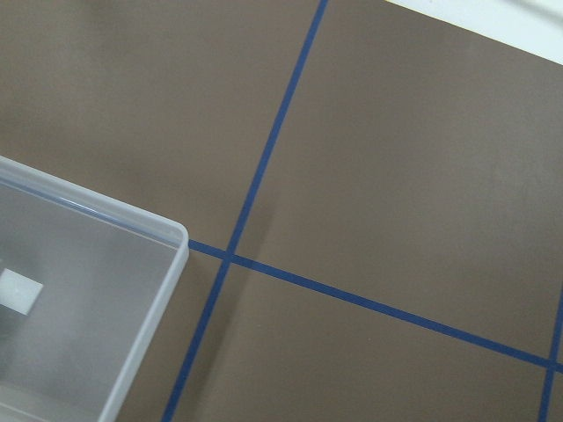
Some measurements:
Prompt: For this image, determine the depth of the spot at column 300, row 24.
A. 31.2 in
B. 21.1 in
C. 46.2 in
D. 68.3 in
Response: B

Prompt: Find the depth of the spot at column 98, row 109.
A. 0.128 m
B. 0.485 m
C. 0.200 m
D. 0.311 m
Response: B

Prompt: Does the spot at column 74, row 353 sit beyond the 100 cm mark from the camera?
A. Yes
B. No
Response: B

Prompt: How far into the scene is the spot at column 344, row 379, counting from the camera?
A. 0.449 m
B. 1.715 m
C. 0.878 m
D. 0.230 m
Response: A

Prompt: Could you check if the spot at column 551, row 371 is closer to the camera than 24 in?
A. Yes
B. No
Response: A

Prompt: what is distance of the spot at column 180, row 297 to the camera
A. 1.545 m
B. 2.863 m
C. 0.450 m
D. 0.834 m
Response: C

